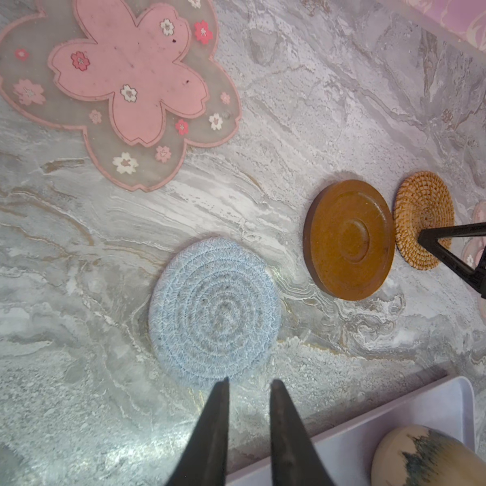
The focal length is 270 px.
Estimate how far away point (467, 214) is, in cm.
36.2
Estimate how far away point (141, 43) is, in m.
0.193
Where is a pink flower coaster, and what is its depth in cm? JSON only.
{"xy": [105, 68], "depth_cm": 18.3}
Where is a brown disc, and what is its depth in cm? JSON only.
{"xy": [348, 244], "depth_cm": 26.9}
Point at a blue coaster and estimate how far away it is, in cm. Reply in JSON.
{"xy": [214, 314], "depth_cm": 20.8}
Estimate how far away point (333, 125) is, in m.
0.267
